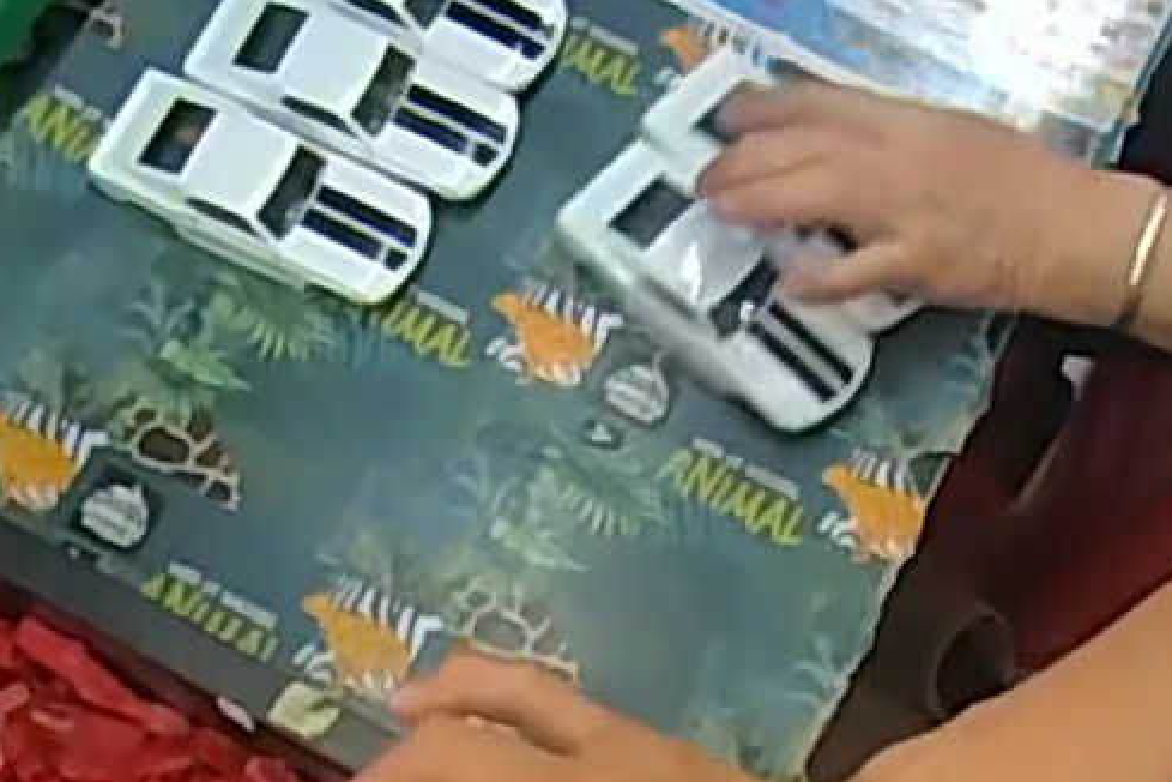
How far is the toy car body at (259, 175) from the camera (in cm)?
71.5
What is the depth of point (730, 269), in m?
0.692
